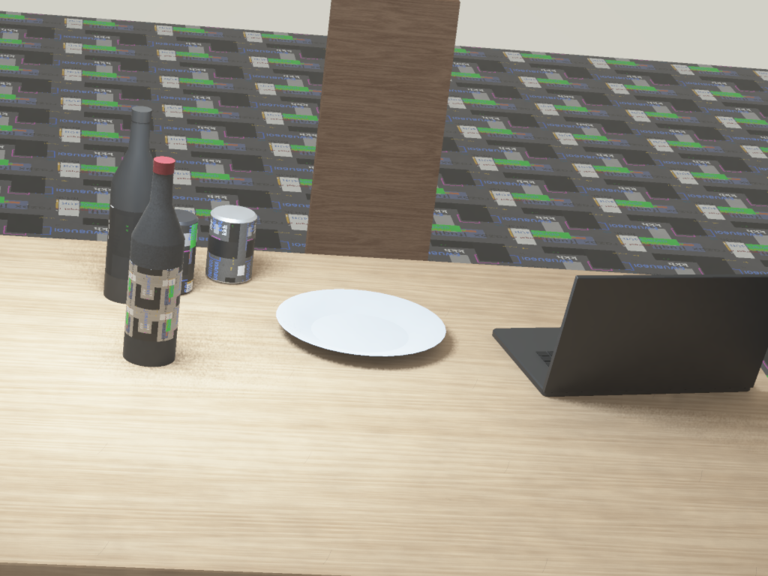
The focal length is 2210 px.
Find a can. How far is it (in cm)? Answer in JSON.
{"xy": [231, 244], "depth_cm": 346.6}
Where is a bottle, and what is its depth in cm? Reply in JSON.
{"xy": [154, 276], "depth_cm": 311.2}
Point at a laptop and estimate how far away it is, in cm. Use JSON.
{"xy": [649, 337], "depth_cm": 319.9}
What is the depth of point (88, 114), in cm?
681.9
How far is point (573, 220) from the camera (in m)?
6.40
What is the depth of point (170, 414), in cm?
302.4
